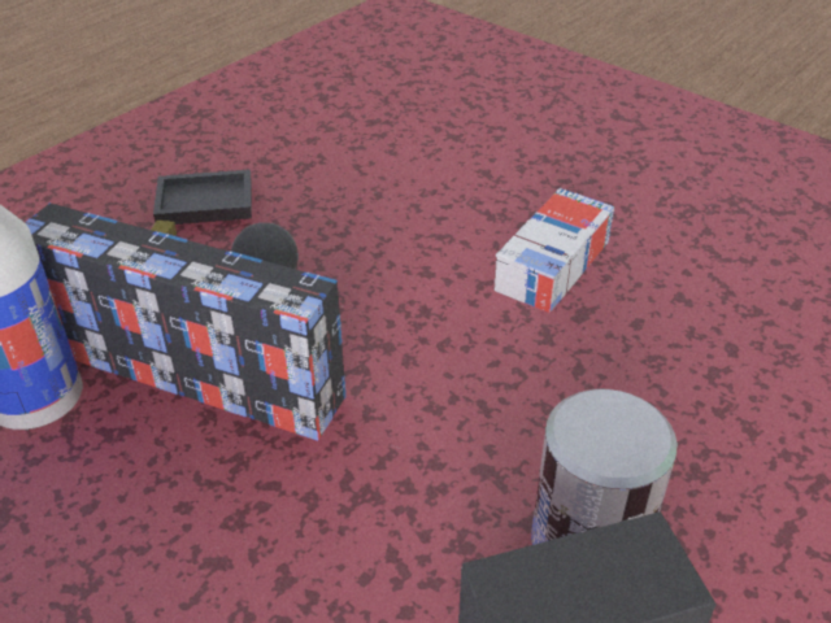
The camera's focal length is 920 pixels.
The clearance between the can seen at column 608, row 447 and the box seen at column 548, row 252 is 187 mm.
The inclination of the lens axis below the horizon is 42 deg.
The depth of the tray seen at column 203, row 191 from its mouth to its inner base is 8 mm.
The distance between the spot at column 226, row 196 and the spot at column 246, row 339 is 300 mm.
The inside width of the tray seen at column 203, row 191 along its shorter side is 52 mm.
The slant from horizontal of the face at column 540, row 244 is 0 deg.
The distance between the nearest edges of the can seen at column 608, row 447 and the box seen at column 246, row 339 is 165 mm.
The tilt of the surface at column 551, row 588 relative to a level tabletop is 0 deg.
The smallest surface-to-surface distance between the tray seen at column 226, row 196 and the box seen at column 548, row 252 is 244 mm.
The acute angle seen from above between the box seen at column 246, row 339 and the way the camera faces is 67 deg.
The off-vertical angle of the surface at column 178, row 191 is 89 deg.
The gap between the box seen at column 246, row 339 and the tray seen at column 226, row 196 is 129 mm.
